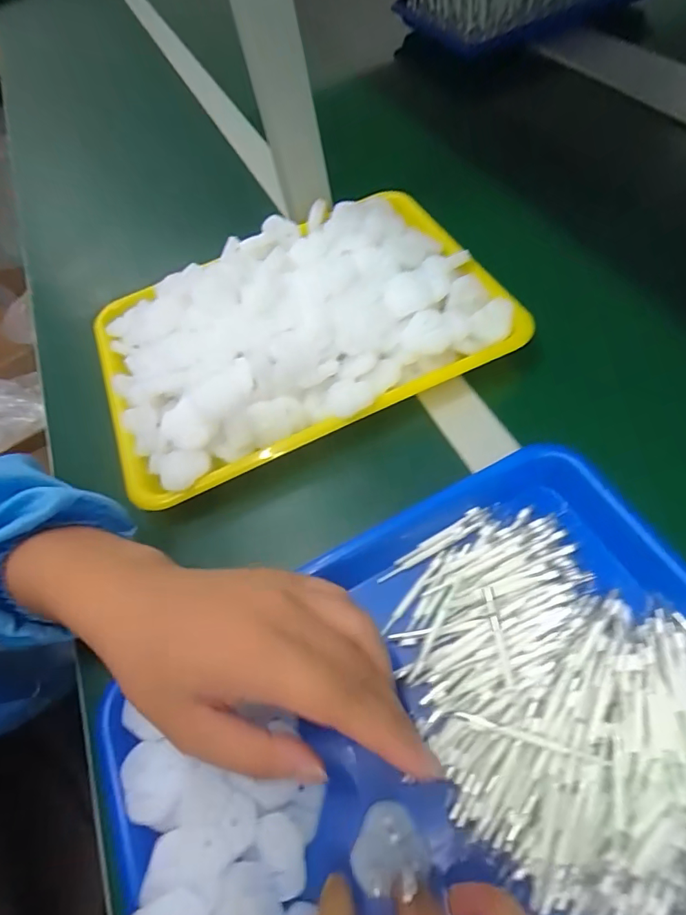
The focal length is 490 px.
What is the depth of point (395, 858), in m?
0.236
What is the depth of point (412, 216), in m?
0.391
